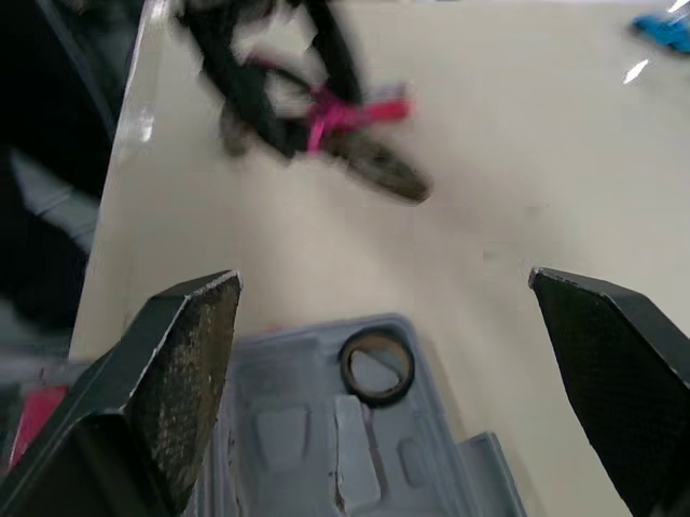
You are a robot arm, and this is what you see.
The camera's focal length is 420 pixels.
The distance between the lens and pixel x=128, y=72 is 42 centimeters.
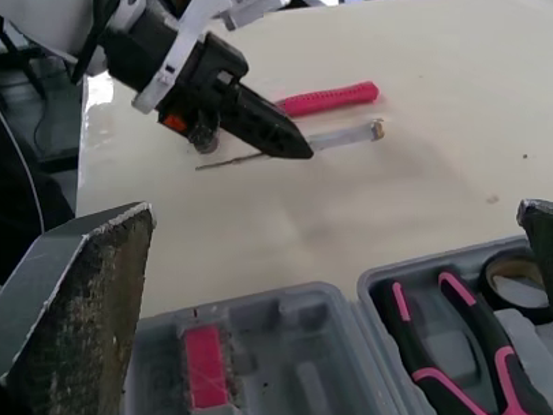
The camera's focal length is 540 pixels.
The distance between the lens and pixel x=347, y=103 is 47 centimeters.
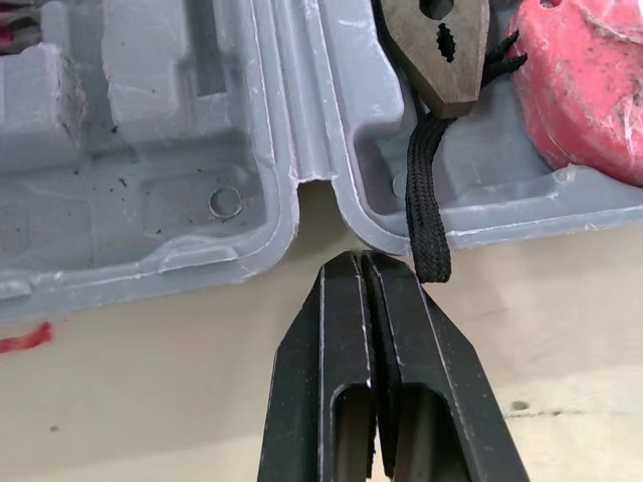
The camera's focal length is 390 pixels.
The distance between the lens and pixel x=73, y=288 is 8 centimeters.
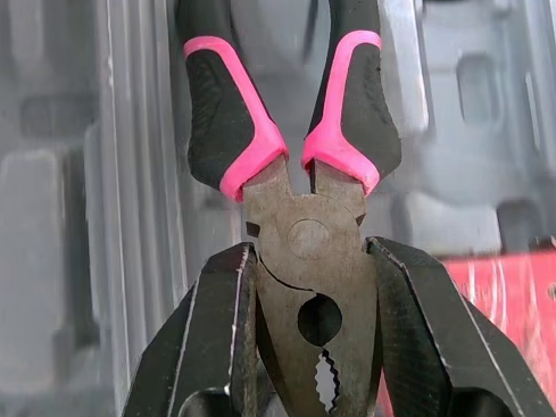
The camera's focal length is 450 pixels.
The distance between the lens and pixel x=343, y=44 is 11 centimeters.
